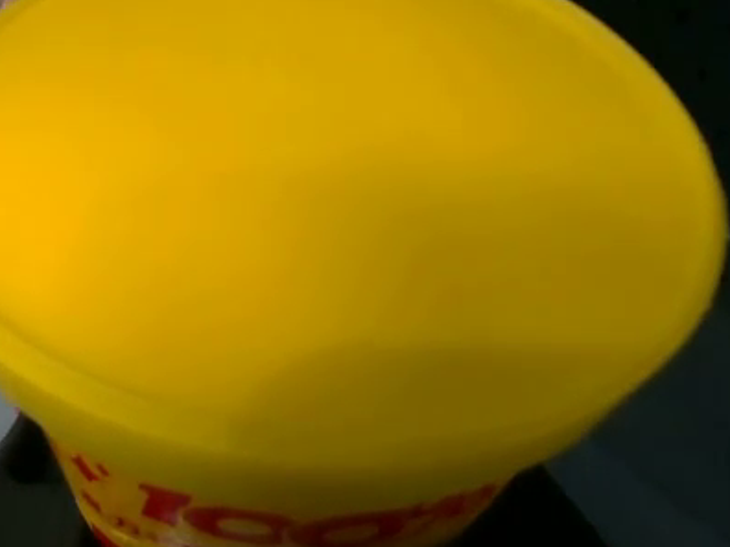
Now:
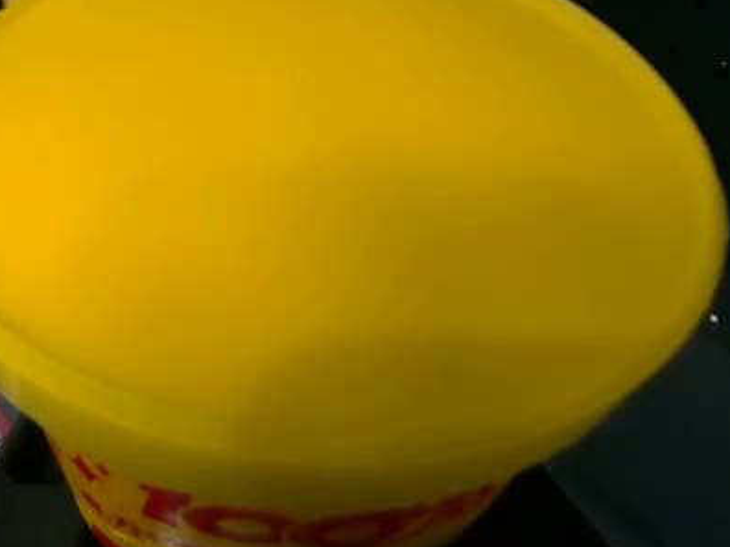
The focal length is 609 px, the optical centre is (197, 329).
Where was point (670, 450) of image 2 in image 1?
[716, 430]
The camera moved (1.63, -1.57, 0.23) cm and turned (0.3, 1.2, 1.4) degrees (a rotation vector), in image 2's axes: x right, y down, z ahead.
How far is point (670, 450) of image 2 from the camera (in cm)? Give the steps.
In image 1: (716, 430)
Lens distortion: small
Without the rotation = (716, 430) rotated by (-0.3, -1.2, -1.4) degrees = (697, 419)
Shift in y = 419 - 450 = -31 px
Pixels from centre = 419 - 329 = 90 px
Depth = (focal length * move down - pixels from centre * move ahead) / shift = (609 * (-1.57) - 90 * 0.23) / (-31) = (-956.13 - 20.7) / (-31) = -976.83 / (-31) = 31.5 cm
